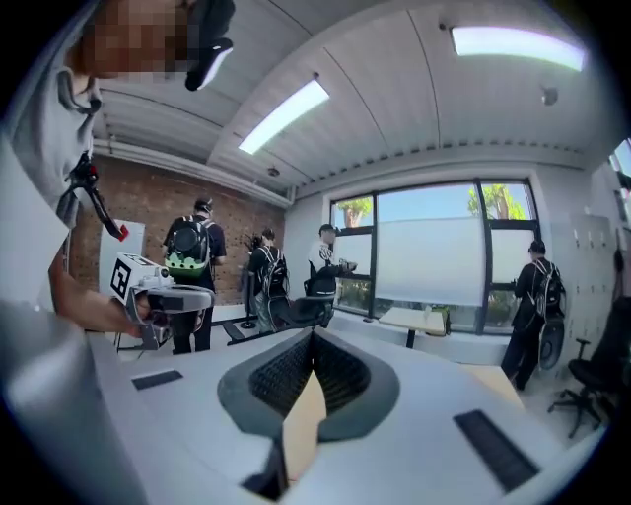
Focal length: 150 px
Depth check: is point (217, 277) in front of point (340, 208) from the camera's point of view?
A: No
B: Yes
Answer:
B
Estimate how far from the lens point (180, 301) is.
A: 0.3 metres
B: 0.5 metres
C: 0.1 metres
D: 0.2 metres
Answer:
D
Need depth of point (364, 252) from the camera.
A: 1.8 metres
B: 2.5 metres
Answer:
B
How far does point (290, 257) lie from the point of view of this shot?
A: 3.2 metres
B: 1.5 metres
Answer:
A
